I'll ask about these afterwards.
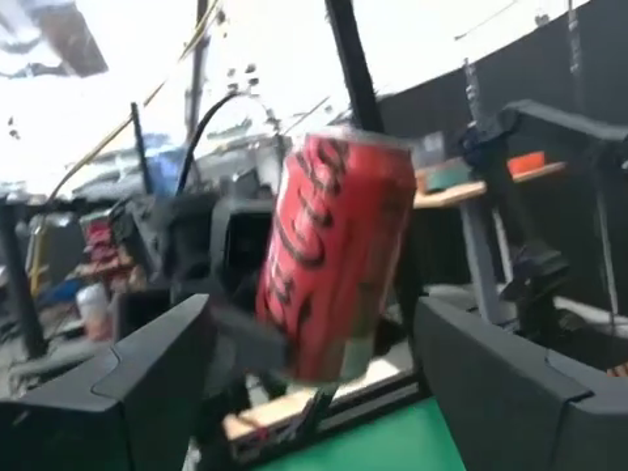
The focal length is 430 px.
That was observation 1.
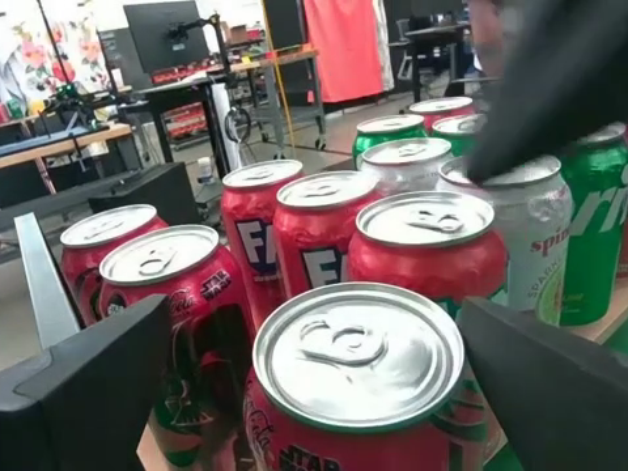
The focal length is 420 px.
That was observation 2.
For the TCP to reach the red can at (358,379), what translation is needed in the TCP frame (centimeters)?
0.9 centimetres right, 0.9 centimetres down and 1.6 centimetres back.
